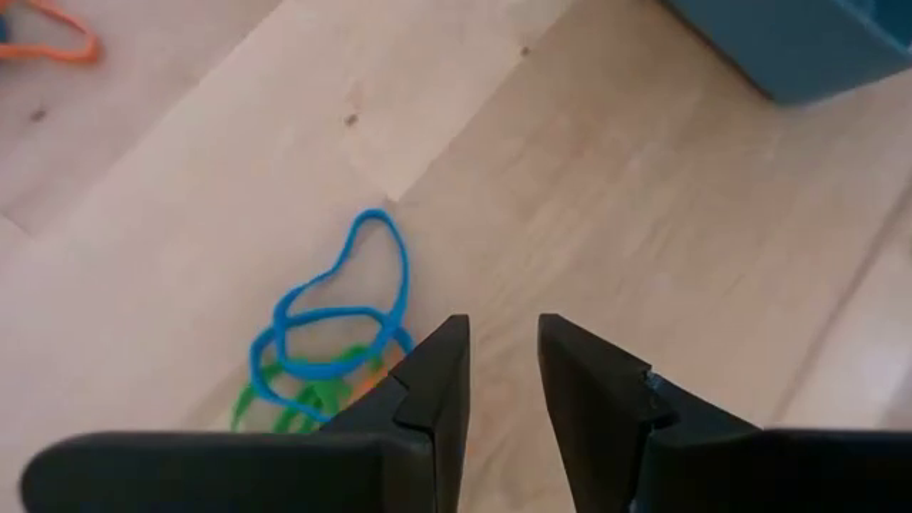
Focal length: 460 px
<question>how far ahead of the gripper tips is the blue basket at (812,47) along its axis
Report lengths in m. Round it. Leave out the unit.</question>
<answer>0.11</answer>
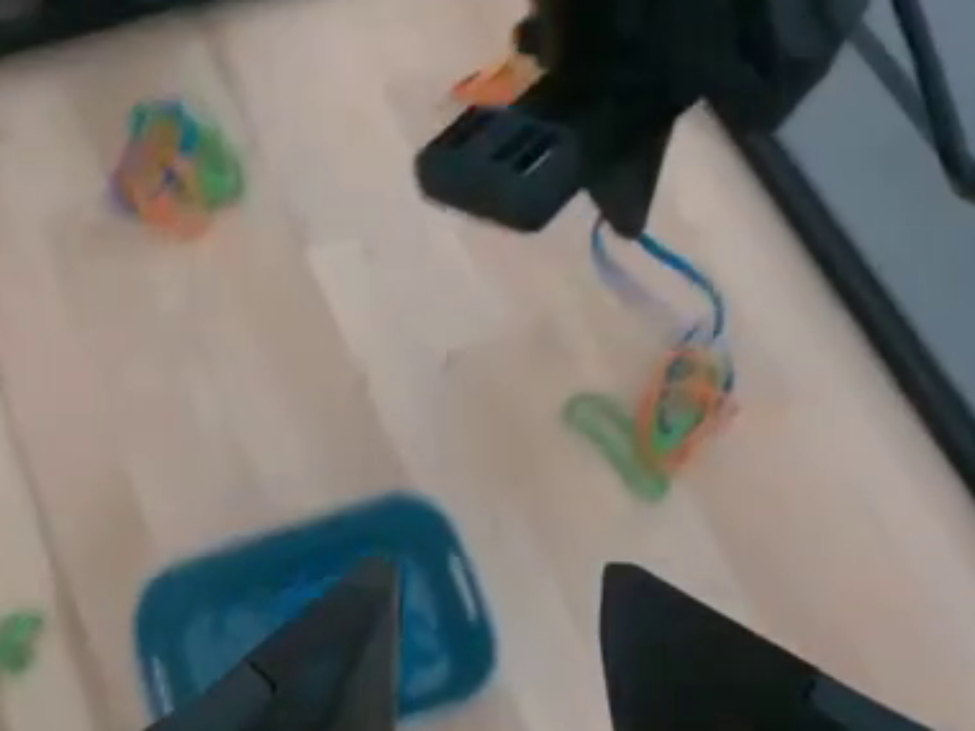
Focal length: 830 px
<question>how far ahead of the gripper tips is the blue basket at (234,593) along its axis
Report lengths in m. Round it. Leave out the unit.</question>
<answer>0.28</answer>
